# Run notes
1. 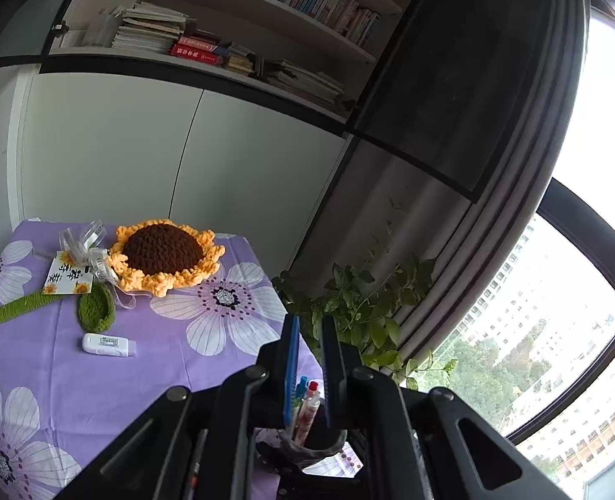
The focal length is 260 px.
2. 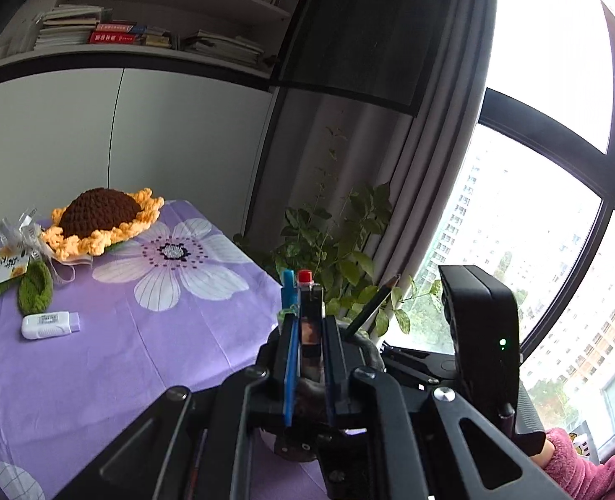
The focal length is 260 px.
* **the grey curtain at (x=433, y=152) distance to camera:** 60 centimetres
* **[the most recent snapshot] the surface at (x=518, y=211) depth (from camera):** 63 centimetres
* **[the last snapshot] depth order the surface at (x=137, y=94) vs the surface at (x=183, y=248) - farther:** the surface at (x=137, y=94)
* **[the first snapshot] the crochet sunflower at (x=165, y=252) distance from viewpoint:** 35 centimetres
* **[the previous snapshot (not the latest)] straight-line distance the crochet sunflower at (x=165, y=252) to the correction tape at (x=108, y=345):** 16 centimetres
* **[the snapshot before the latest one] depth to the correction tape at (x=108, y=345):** 24 centimetres
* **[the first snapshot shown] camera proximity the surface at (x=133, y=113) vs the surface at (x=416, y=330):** the surface at (x=133, y=113)
